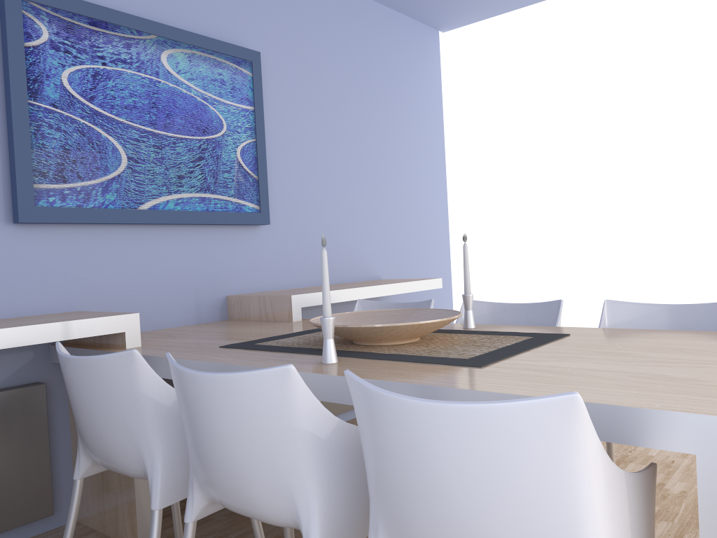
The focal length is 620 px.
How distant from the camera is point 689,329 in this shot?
215 cm

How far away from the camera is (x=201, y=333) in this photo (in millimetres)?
2551

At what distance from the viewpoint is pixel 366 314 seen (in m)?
2.24

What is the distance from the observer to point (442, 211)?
4.73 meters

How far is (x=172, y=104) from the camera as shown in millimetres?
2827

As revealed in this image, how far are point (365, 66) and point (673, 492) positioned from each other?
2967mm

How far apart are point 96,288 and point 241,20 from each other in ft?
5.25

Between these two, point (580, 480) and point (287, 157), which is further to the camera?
point (287, 157)

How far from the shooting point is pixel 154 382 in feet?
5.38

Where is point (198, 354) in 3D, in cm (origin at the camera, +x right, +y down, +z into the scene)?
(-50, 27, 196)

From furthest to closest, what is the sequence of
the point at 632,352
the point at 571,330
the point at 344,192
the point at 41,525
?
the point at 344,192
the point at 41,525
the point at 571,330
the point at 632,352

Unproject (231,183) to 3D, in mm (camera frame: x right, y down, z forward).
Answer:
(-630, -421, 3076)

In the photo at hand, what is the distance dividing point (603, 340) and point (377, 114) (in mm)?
2704

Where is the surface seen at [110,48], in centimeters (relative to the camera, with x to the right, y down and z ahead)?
(-104, -92, 260)

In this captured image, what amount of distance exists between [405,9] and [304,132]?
1.40 meters

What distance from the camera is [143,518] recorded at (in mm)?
2225

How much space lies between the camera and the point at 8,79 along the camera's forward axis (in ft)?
7.52

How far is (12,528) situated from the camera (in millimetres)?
2240

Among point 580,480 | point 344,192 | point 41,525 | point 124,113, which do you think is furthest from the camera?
point 344,192

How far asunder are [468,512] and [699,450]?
388 millimetres

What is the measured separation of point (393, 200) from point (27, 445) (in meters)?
2.69

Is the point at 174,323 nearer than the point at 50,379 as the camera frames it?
No

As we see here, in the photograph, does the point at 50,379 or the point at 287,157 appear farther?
the point at 287,157
